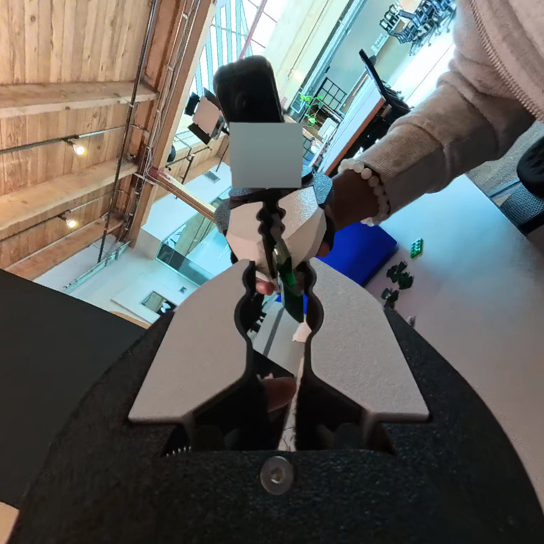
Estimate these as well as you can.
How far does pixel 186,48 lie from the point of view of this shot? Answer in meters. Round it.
3.79 m
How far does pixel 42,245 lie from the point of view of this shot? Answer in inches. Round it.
172 in
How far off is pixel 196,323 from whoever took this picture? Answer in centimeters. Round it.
9 cm
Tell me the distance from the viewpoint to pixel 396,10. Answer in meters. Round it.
4.86 m
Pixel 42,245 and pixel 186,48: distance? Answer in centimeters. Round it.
351 cm
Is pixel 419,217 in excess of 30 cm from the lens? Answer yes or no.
yes
